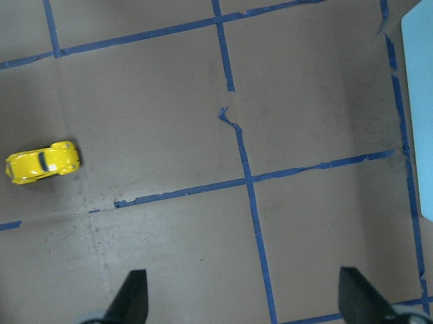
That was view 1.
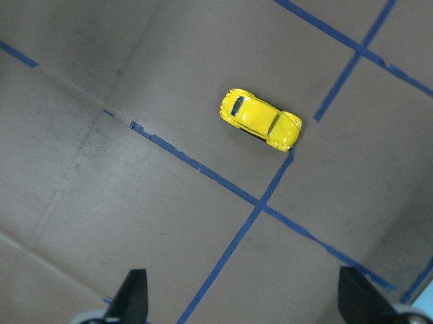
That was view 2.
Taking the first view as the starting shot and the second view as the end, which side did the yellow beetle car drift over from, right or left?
left

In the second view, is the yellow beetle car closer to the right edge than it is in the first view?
yes

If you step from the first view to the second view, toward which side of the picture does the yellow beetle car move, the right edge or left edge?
right edge

